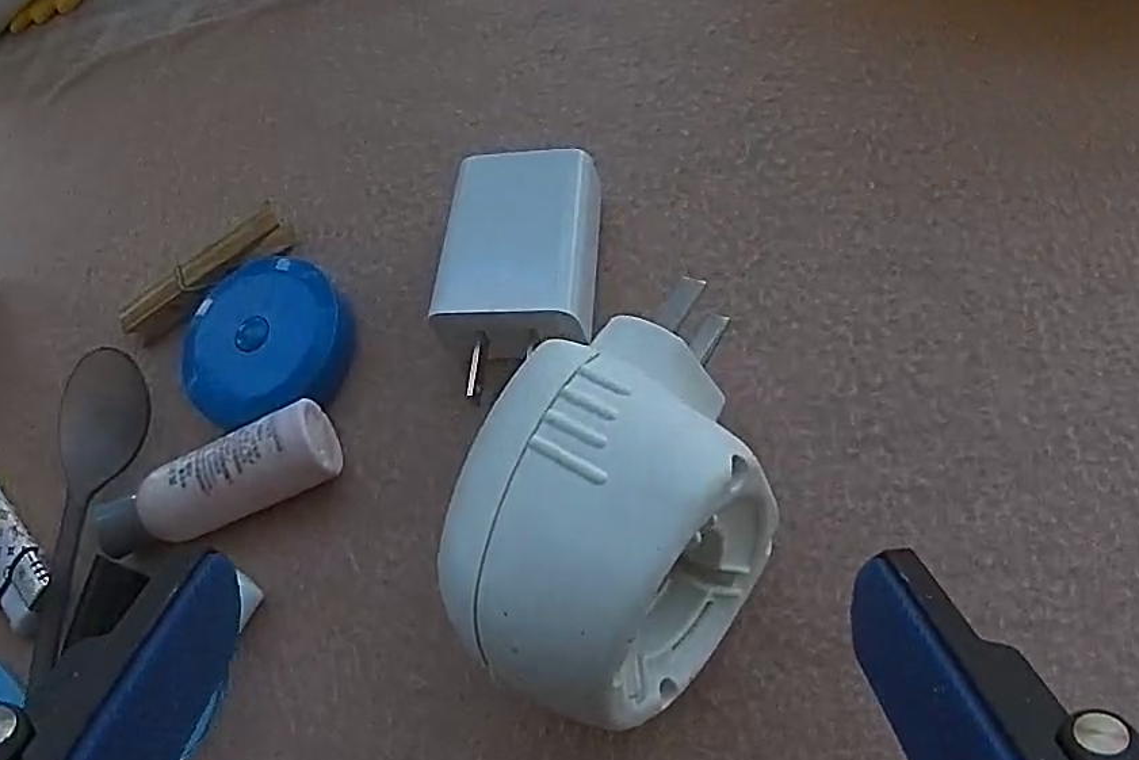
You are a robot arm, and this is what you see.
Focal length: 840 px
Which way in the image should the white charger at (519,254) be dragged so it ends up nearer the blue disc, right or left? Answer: left
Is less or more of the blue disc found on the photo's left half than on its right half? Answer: more
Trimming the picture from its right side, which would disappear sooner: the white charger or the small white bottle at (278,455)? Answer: the white charger
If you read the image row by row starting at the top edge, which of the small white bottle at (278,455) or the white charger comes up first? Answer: the white charger
